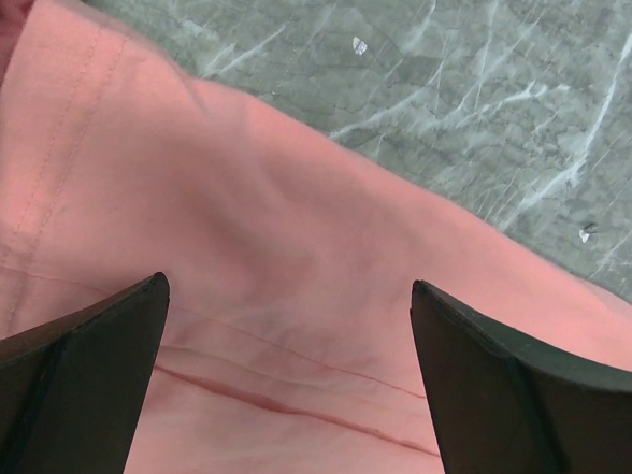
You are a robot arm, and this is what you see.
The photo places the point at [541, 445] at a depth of 0.068 m.
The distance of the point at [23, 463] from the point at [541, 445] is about 0.090 m.
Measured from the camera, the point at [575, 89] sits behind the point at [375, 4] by 0.047 m.
